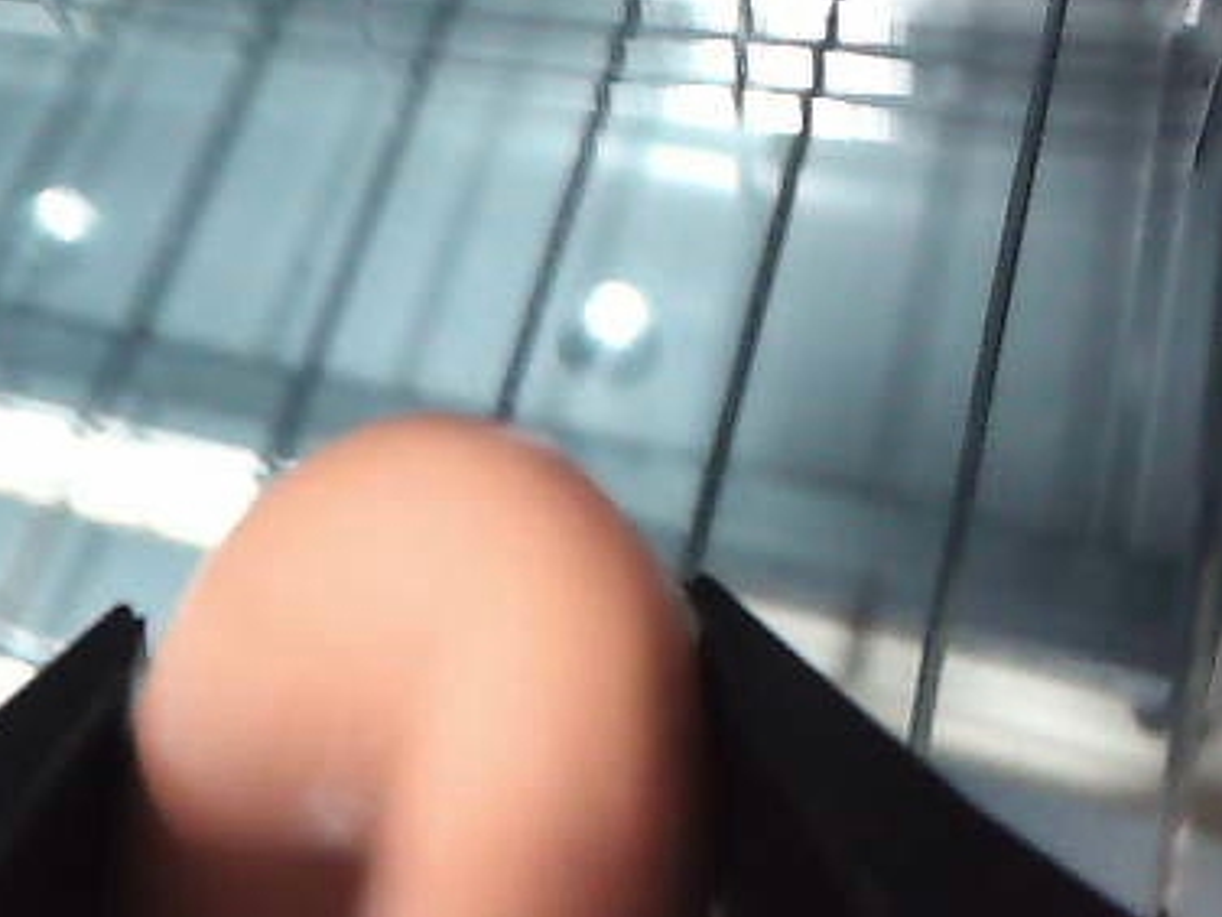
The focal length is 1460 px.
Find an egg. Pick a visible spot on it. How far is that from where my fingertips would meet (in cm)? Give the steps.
Where the fingertips would meet: at (414, 640), depth ~ 12.3 cm
Egg: at (417, 853), depth ~ 8.4 cm
Ahead = object depth - fingertip depth = 8.4 - 12.3 = -3.9 cm
Right of the fingertips ~ 0.0 cm
Down from the fingertips ~ 0.3 cm
Total distance = sqrt(ahead**2 + right**2 + down**2) = sqrt((-3.9)**2 + 0.0**2 + 0.3**2) = 3.9 cm
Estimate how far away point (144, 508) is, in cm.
20.5
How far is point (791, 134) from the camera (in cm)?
23.1
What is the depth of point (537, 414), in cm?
21.4
